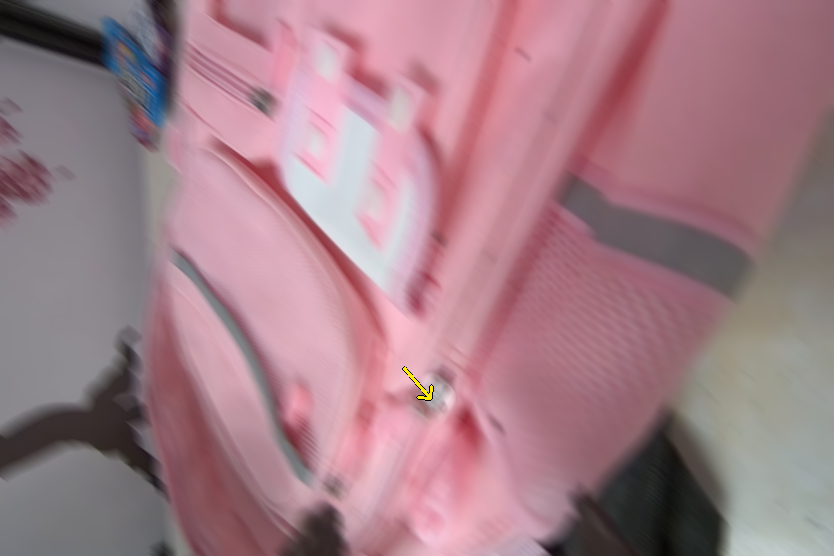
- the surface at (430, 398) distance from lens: 15.1 cm.
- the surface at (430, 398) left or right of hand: Left.
